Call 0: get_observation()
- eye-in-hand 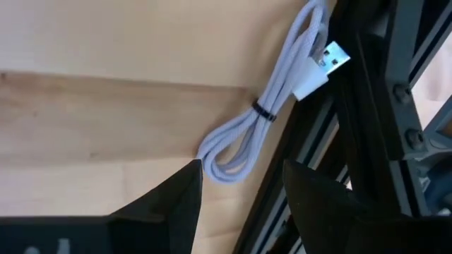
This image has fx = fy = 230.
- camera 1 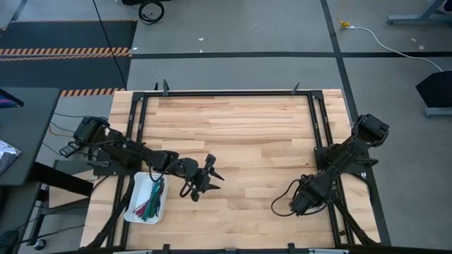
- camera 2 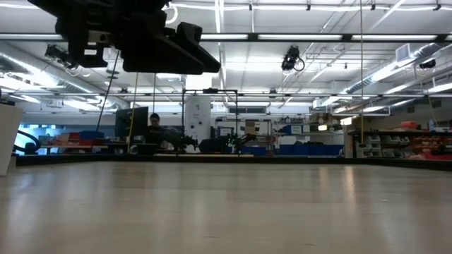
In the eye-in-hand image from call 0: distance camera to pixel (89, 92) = 9.5 cm
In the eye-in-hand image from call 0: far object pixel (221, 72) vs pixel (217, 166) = pixel (217, 166)
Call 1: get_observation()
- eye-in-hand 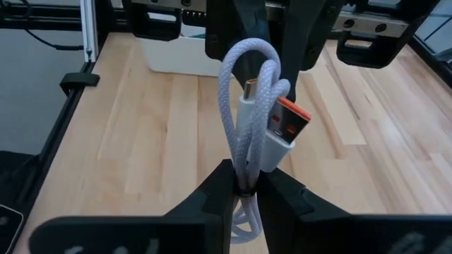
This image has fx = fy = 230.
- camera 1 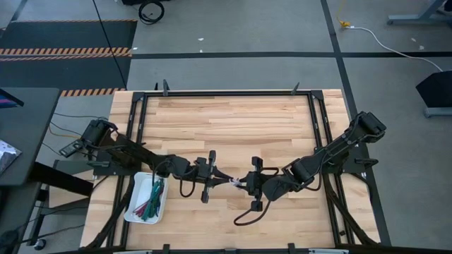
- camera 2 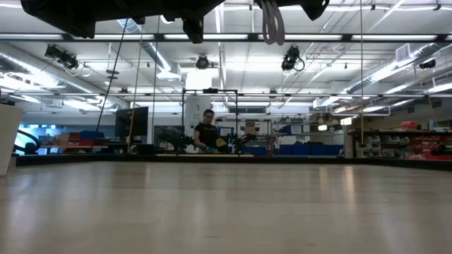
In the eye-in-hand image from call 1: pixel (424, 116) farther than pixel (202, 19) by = 26.7 cm
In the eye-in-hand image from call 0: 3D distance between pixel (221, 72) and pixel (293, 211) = 7.1 cm
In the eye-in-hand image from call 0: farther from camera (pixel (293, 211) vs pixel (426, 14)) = pixel (426, 14)
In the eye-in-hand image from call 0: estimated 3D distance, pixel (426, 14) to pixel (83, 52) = 16.4 cm
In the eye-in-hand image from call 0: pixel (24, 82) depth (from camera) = 8.4 cm
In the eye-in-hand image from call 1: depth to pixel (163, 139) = 33.9 cm
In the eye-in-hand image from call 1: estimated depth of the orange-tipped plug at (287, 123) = 8.4 cm
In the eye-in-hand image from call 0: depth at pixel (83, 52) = 8.6 cm
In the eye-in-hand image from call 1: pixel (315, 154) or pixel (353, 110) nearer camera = pixel (315, 154)
